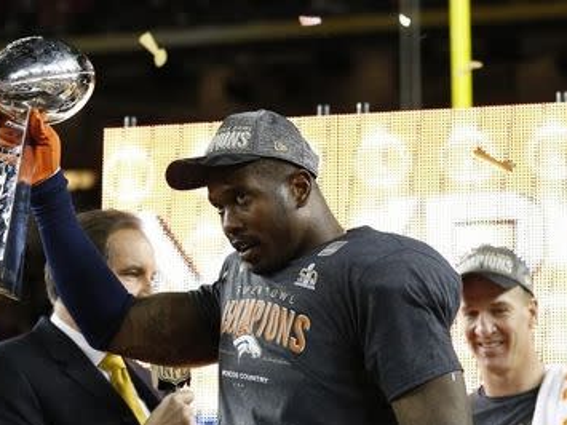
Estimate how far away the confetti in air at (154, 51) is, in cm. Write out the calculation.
Endpoints: (142, 33), (165, 64)
Physical size ≈ 10.5 cm
Size in pixels = √((165 − 142)² + (64 − 33)²) = 39 px
Focal length ≈ 1680 px
Depth = focal length × physical size / size in pixels = 1680 × 10.5 / 39 = 452.3 cm
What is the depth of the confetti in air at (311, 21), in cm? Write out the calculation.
Endpoints: (298, 20), (322, 20)
Physical size ≈ 6.1 cm
Size in pixels = 322 − 298 = 24 px
Depth = focal length × physical size / size in pixels = 1680 × 6.1 / 24 = 427.0 cm
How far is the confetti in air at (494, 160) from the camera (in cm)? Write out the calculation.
Endpoints: (474, 148), (513, 168)
Physical size ≈ 10.8 cm
Size in pixels = √((513 − 474)² + (168 − 148)²) = 44 px
Depth = focal length × physical size / size in pixels = 1680 × 10.8 / 44 = 412.4 cm
